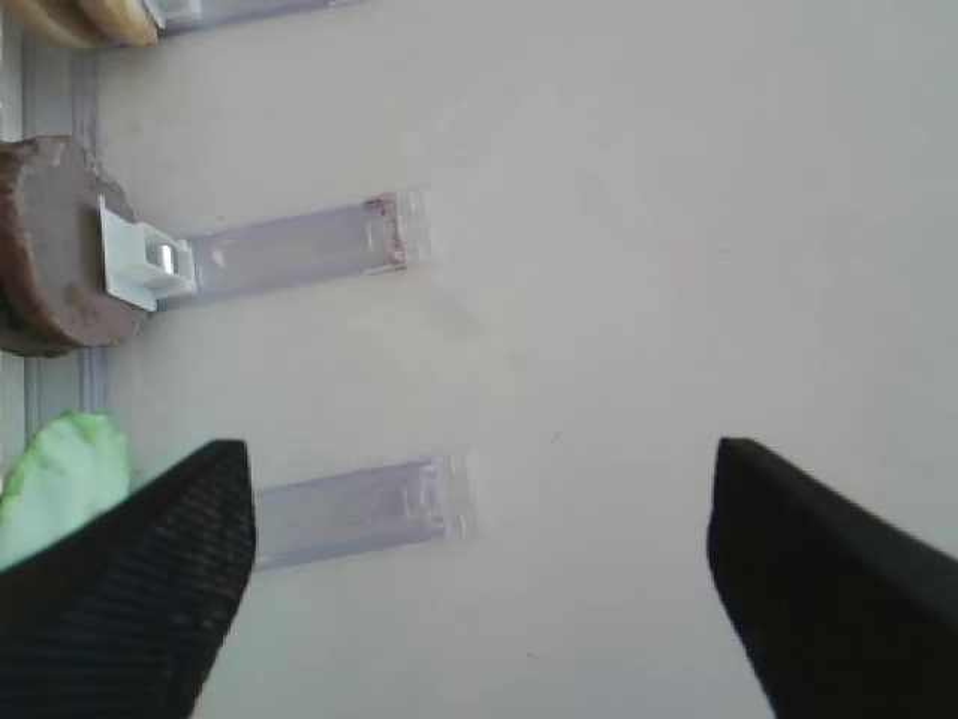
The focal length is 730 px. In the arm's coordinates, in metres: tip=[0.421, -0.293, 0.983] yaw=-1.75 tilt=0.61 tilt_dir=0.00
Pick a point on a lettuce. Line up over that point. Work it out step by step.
Lettuce: at (60, 481)
Spot straight below the gripper: (534, 496)
Offset right in the picture ≈ -0.164 m
Offset up in the picture ≈ 0.005 m
Picture right, in the arm's axes = (cos(yaw), sin(yaw)) = (cos(-1.75), sin(-1.75)) = (-0.178, -0.984)
Picture up, in the arm's axes = (-sin(yaw), cos(yaw)) = (0.984, -0.178)
Move = offset right × picture right + offset up × picture up = -0.164 × (-0.178, -0.984) + 0.005 × (0.984, -0.178) = (0.034, 0.160) m
New position = tip + move = (0.421, -0.293) + (0.034, 0.160) = (0.455, -0.133) m
Distance to move = √(0.034² + 0.160²) = 0.164 m
Lined up already (within 0.02 m)? 0.164 ≥ 0.02, so no
